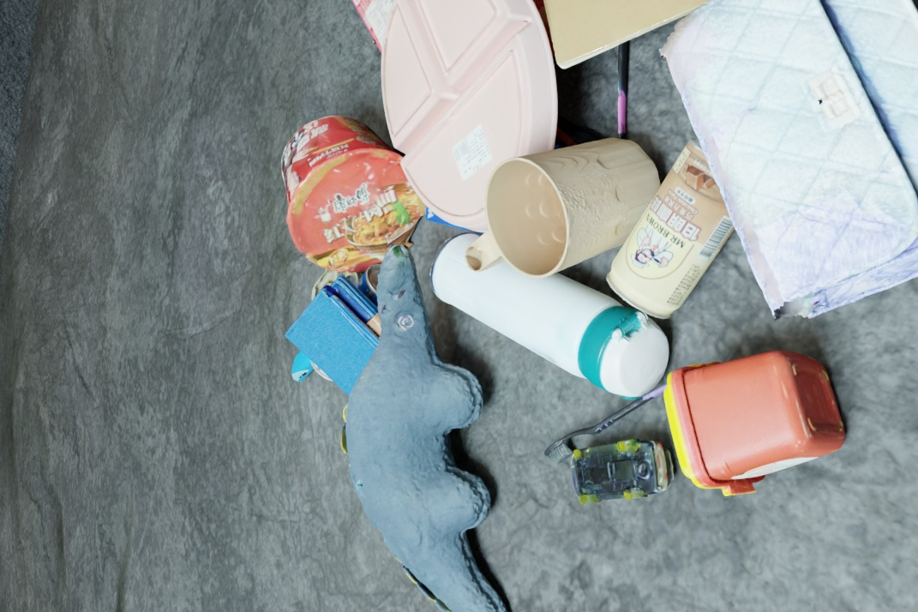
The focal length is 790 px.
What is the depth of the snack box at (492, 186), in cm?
70.0
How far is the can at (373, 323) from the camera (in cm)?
81.7
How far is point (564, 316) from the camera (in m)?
0.588
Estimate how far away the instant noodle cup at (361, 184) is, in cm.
79.0
